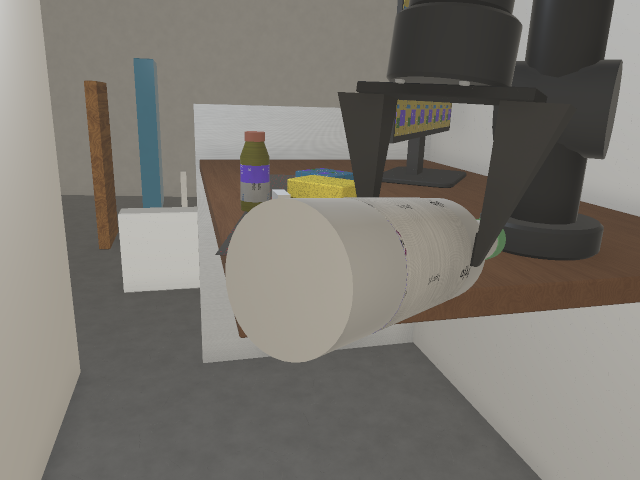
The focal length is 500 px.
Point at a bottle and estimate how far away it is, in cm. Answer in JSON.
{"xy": [345, 268], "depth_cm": 16.6}
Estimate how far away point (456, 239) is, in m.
0.243
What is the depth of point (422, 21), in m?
0.233
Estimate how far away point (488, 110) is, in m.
1.204
